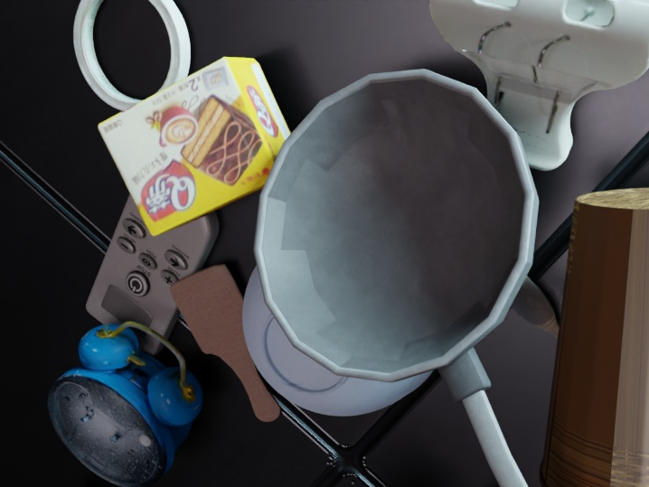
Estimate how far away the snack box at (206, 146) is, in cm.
56.0
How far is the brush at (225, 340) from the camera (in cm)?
65.2
